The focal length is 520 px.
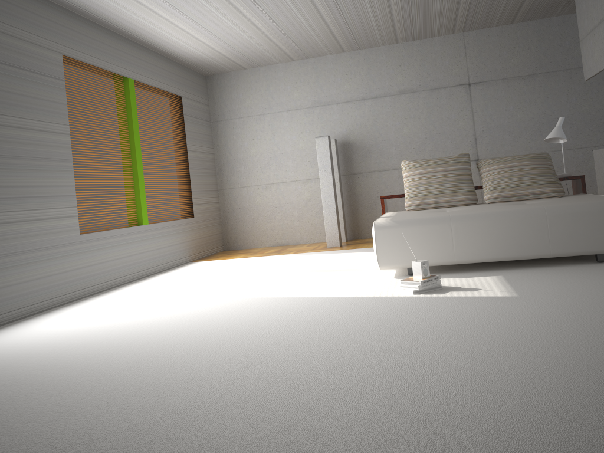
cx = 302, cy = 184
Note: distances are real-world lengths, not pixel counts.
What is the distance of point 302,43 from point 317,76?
0.96 m

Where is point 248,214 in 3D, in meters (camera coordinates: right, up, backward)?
(-0.95, -0.53, -9.18)

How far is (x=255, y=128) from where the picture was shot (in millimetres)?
9137

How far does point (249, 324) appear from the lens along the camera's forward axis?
3500 mm

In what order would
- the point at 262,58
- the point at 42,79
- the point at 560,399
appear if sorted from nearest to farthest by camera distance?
the point at 560,399 < the point at 42,79 < the point at 262,58

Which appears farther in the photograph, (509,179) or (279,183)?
(279,183)

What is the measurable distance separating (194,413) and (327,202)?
588 centimetres

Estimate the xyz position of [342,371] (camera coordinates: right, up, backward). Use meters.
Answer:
(0.19, -0.86, -2.40)

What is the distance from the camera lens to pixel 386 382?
220 cm

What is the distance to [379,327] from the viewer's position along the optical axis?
10.1 feet

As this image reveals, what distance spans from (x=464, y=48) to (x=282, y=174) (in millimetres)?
3613

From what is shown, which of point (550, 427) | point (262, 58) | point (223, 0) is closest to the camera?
point (550, 427)

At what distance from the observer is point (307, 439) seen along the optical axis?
1.76m

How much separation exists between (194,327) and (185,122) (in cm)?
523

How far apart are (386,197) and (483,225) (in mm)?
1865

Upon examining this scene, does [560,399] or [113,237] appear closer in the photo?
[560,399]

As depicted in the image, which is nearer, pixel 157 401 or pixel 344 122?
pixel 157 401

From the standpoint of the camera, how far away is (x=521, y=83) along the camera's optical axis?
26.7 ft

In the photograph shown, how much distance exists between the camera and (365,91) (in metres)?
8.69

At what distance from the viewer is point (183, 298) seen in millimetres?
4821

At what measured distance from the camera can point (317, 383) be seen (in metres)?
2.28

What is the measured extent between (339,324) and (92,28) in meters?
4.81

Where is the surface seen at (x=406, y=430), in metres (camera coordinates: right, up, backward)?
(0.35, -0.83, -1.75)
